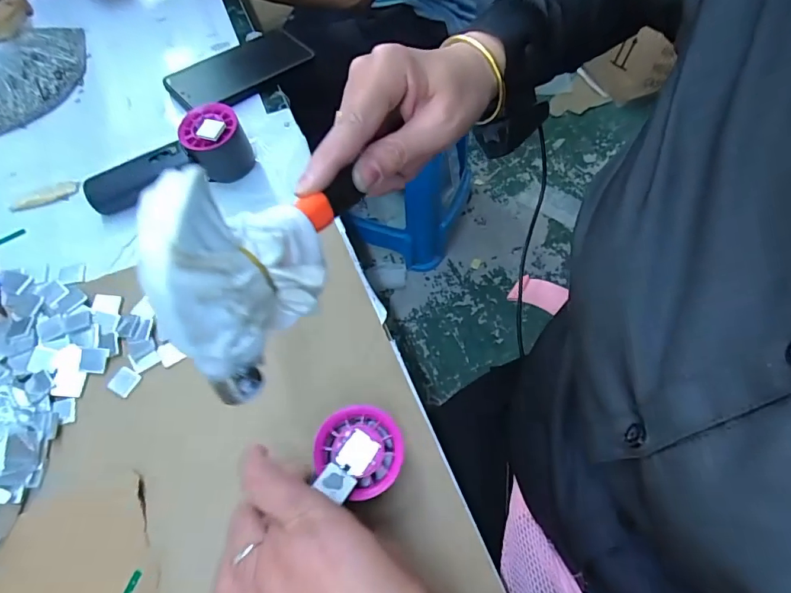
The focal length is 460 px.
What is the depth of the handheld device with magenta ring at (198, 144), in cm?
45.4
